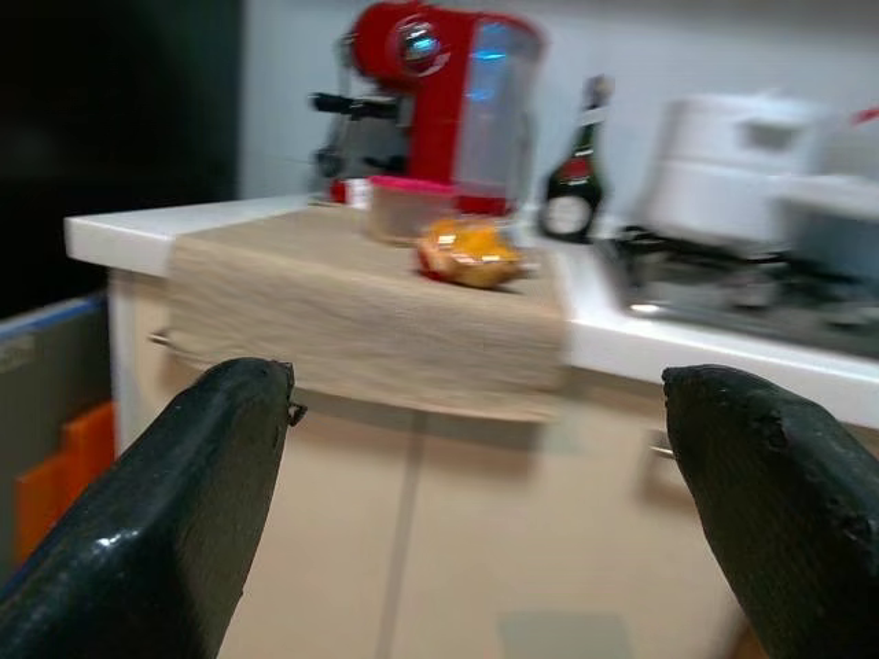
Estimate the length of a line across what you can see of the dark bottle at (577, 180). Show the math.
Actual span ~ 22.8 cm
Endpoints: (559, 239), (609, 81)
Span in the image = sqrt((609 - 559)**2 + (239 - 81)**2) = 166 px
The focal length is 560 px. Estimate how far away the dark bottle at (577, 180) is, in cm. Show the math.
Distance from the camera = focal length * actual span / span in the image = 560 * 22.8 / 166 = 76.9 cm
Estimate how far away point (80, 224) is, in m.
0.446
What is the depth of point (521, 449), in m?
0.437
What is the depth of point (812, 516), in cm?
6.3
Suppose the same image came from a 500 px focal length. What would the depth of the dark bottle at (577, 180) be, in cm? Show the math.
Distance from the camera = focal length * actual span / span in the image = 500 * 22.8 / 166 = 68.7 cm
